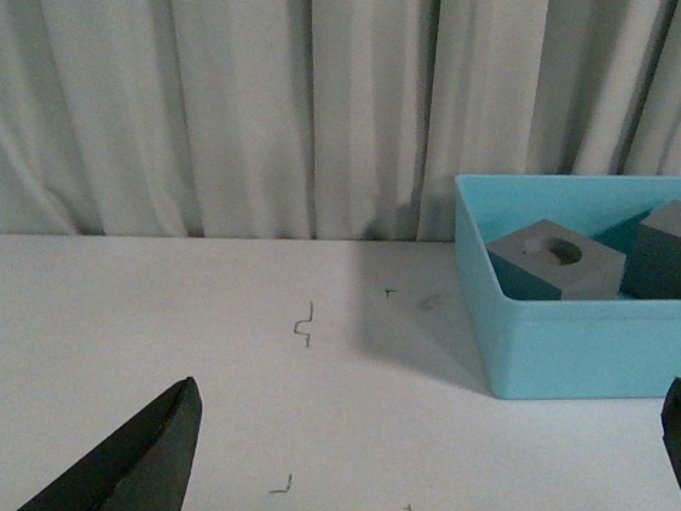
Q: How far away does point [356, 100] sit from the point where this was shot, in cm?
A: 56.8 cm
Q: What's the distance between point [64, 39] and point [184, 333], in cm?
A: 30.1 cm
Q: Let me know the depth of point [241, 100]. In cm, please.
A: 57.8 cm
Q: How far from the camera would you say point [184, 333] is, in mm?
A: 537 mm
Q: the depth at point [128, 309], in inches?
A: 22.4 in
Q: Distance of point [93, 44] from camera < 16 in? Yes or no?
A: No
